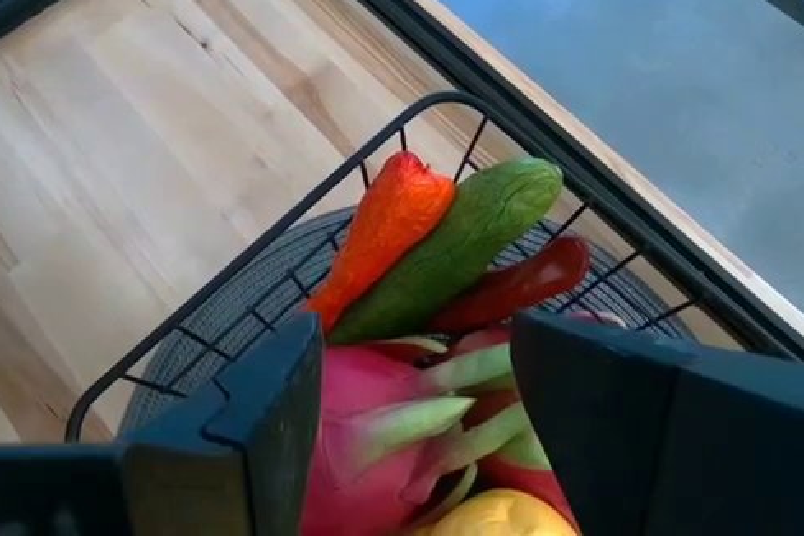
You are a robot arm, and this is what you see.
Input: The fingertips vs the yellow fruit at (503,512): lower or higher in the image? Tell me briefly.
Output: The fingertips are higher in the image.
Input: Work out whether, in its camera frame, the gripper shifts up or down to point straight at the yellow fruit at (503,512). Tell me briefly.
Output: In the picture, down.
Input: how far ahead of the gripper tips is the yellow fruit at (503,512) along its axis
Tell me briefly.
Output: 6.1 cm more.
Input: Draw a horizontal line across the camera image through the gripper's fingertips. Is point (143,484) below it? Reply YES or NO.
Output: YES.
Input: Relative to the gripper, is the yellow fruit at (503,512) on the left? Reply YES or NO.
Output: NO
